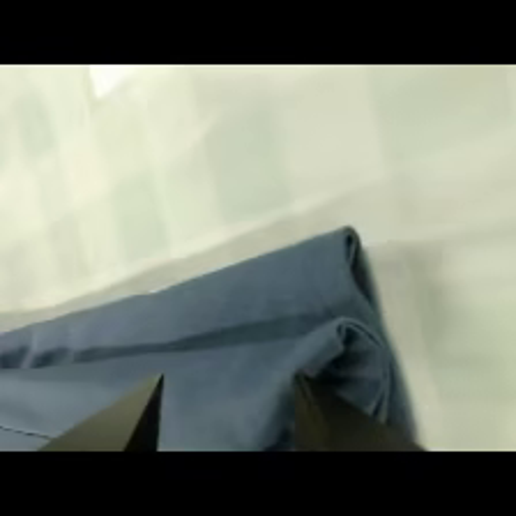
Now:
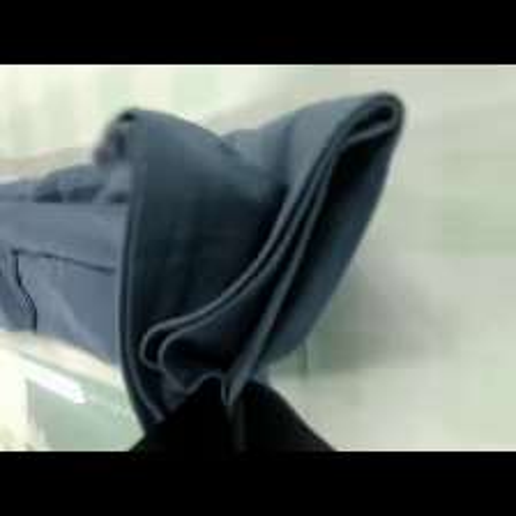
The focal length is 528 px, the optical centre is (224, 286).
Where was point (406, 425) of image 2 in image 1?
out of view
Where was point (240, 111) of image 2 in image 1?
[114, 280]
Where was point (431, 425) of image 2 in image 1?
out of view
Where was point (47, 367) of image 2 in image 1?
out of view
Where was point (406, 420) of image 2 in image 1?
out of view
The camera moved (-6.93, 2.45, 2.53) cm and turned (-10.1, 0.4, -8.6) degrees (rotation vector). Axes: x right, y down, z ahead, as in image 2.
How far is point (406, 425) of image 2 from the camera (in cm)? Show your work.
Match in image 1: out of view, so can't triangulate
Depth ≈ 24.7 cm
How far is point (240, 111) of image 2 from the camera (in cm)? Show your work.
Match in image 1: (114, 280)
Lens distortion: small
With the camera's turn undone = (114, 280) rotated by (10.1, -0.4, 8.6) degrees = (117, 169)
Parallax in x = 117 − 240 = -123 px
Pixels from centre = 117 − 224 = -107 px
Depth = (focal length × move right − pixels from centre × move ahead) ÷ parallax = (528 × (-6.93) − (-107) × 2.53) ÷ (-123) = (-3659.04 − (-270.71)) ÷ (-123) = -3388.33 ÷ (-123) = 27.5 cm
